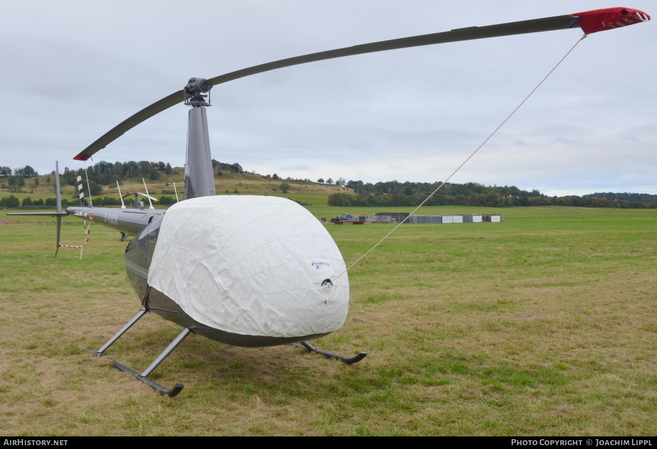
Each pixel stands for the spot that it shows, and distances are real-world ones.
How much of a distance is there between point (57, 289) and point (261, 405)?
981 cm

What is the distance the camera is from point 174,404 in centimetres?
527

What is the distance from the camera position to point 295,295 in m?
4.92

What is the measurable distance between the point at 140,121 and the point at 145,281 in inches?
105

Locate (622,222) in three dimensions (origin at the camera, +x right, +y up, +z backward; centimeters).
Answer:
(3238, 27, -5047)

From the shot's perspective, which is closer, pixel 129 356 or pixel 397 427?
pixel 397 427

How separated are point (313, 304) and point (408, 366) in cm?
241

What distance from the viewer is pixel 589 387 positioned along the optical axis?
568 cm

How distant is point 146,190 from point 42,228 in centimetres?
3285

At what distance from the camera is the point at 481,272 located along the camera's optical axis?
15242mm

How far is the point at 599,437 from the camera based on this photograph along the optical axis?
173 inches

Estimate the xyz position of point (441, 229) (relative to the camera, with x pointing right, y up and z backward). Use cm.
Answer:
(959, -40, -3909)

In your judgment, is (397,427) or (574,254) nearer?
(397,427)

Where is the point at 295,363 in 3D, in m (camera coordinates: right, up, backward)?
(-0.50, -2.08, -6.87)

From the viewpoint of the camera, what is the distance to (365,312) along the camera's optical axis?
9.98m

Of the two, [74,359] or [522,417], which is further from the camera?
[74,359]

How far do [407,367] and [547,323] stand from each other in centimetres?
384

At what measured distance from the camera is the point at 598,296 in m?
11.1

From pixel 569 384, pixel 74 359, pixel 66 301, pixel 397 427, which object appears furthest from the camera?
pixel 66 301

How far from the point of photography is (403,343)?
7.72m

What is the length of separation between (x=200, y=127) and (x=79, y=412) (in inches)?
170

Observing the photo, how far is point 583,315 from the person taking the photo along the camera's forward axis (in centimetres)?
941

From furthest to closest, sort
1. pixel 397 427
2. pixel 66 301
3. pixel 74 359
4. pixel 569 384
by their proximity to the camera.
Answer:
pixel 66 301
pixel 74 359
pixel 569 384
pixel 397 427
